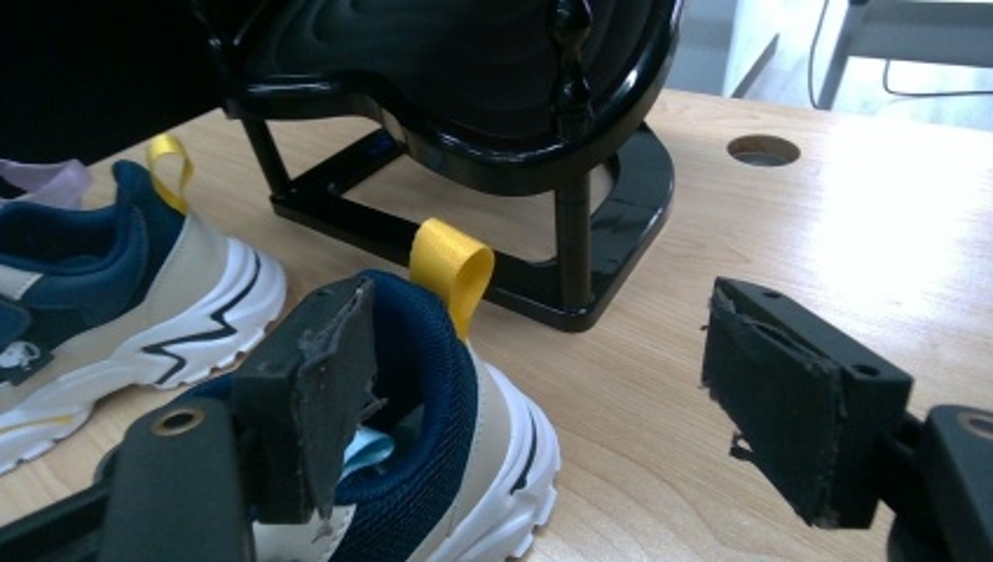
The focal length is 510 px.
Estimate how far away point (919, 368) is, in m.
0.23
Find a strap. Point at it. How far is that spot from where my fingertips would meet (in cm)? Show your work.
Where the fingertips would meet: at (535, 309), depth ≈ 11.2 cm
Strap: at (453, 258), depth ≈ 14.6 cm
Ahead = object depth - fingertip depth = 14.6 - 11.2 = 3.4 cm
Right of the fingertips ≈ -2.1 cm
Down from the fingertips ≈ -1.3 cm
Distance = √(ahead² + right² + down²) = √(3.4² + (-2.1)² + (-1.3)²) = 4.2 cm
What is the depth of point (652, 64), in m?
0.21
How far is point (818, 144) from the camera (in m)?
0.37
